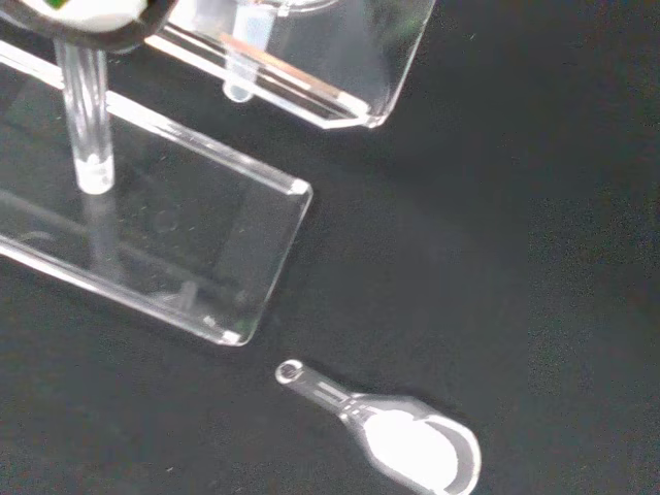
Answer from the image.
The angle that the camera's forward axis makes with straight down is 27°.
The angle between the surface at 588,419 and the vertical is 90°.
